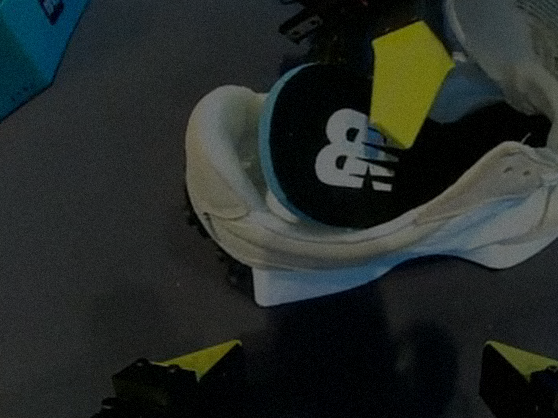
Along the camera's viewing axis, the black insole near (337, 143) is twelve centimetres out.
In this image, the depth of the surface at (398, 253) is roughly thirteen centimetres.
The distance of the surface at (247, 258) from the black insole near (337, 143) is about six centimetres.
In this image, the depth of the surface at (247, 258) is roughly fourteen centimetres.
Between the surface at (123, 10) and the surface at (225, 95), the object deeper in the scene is the surface at (123, 10).
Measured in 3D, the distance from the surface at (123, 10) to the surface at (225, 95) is forty centimetres.
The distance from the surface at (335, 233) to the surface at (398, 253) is three centimetres.
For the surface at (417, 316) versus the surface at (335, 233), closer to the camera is the surface at (335, 233).
